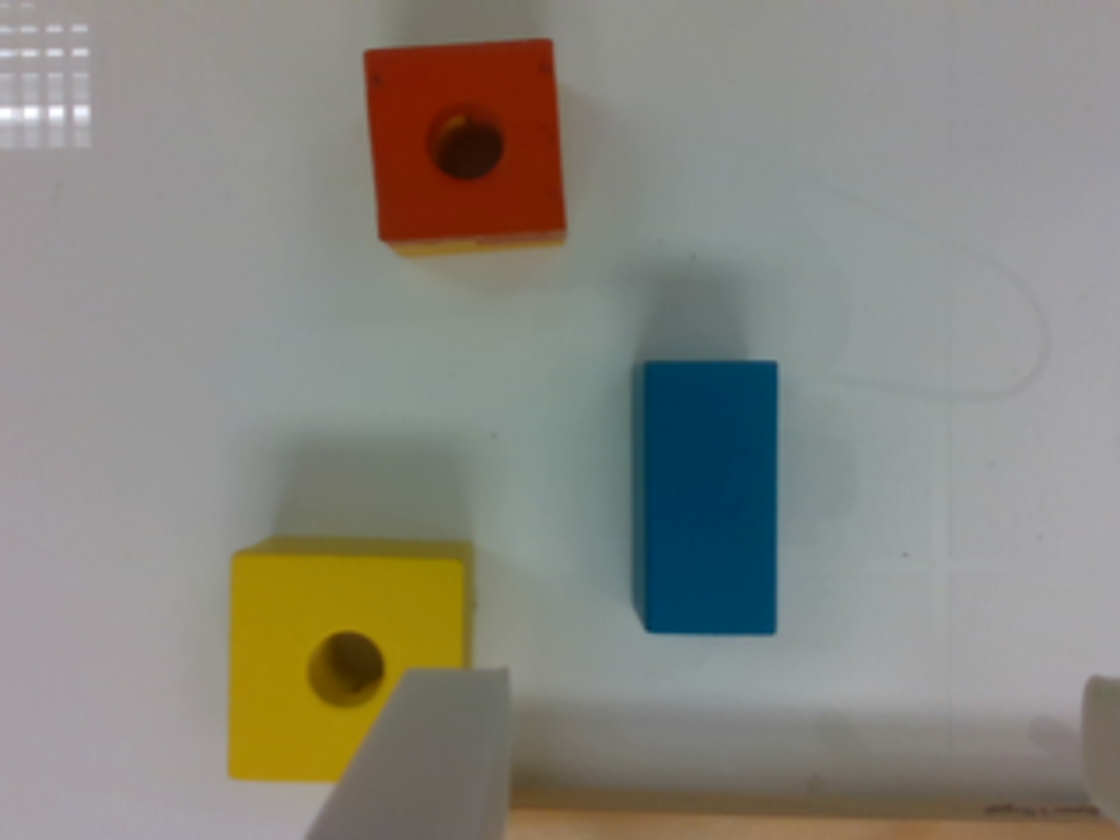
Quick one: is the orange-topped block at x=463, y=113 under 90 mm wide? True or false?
True
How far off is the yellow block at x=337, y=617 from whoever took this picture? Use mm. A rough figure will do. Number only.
231
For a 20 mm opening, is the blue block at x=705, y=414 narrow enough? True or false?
False
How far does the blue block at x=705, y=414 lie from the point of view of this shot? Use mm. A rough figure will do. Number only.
230
